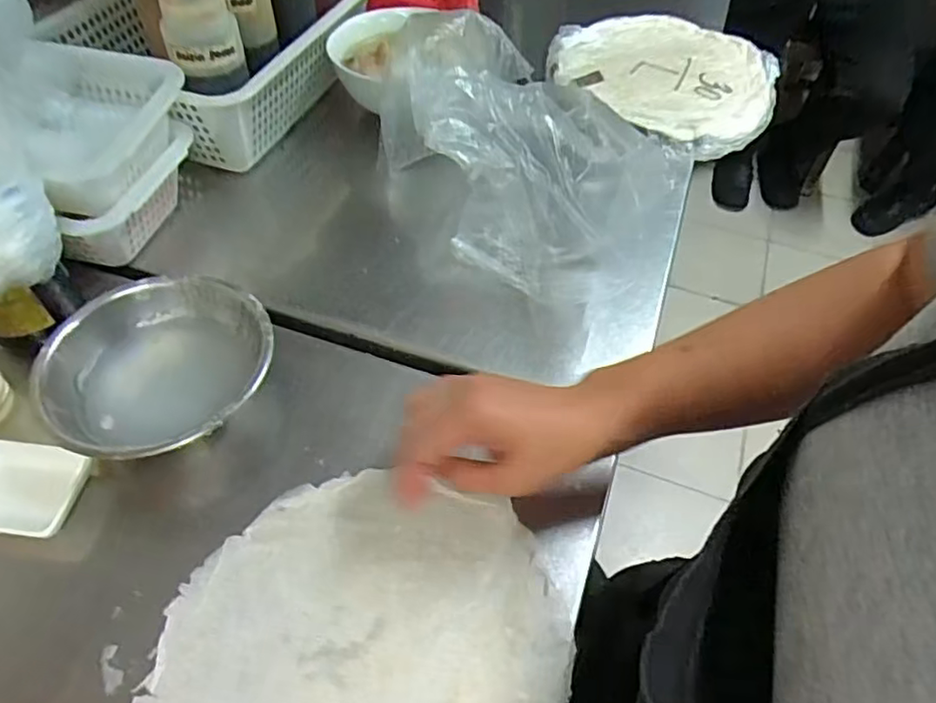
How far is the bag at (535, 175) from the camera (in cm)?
57.1
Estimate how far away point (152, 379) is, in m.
0.416
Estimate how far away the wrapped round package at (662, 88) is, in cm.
77.2
